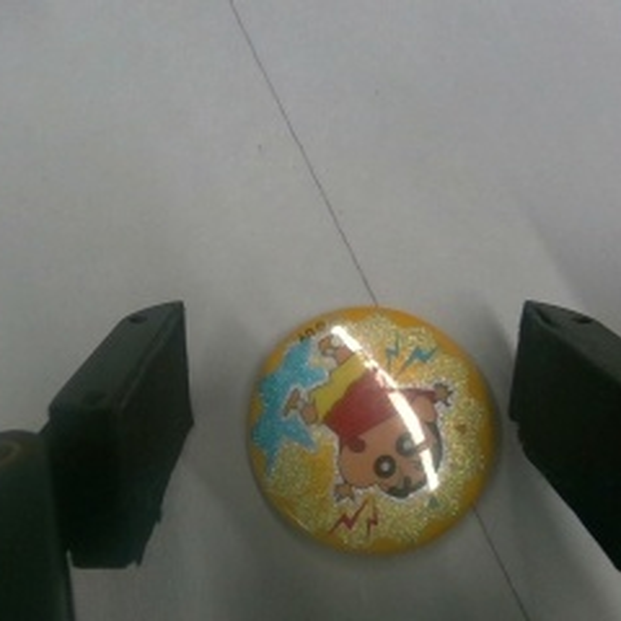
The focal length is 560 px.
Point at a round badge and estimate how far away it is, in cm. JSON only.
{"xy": [368, 407], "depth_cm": 9.9}
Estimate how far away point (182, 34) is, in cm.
13.1
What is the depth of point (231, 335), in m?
0.110
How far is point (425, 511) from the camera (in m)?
0.094
